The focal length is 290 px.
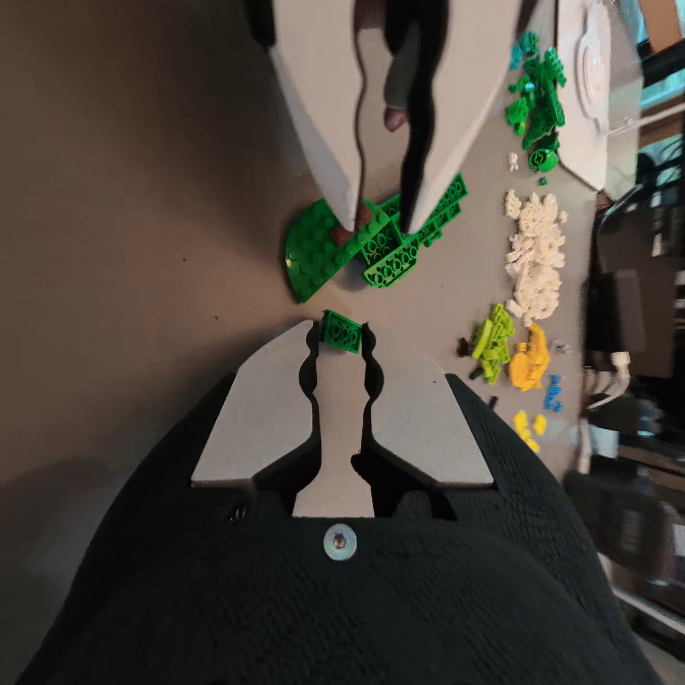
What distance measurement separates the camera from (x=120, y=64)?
4.02 inches

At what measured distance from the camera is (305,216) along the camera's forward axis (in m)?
0.138

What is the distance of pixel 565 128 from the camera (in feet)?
1.031

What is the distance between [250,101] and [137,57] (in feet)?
0.136

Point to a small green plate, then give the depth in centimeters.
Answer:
[341,332], 14.8 centimeters

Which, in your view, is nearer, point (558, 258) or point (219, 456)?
point (219, 456)

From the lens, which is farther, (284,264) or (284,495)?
(284,264)

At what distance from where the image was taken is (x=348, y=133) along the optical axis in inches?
3.49

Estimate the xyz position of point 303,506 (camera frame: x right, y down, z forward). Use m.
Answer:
(-0.020, 0.087, 0.152)

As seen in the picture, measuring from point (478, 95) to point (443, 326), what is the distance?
0.473 feet

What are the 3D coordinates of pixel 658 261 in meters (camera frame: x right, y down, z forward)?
(0.461, -0.119, 0.420)

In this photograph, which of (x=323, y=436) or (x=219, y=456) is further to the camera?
(x=323, y=436)

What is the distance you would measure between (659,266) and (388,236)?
0.505 metres

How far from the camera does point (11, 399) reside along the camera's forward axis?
3.57 inches

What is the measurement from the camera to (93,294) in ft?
0.331

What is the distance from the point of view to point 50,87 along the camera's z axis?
0.303ft

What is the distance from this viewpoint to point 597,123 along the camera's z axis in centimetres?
36.4

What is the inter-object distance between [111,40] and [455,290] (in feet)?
0.708

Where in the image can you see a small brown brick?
(342, 237)
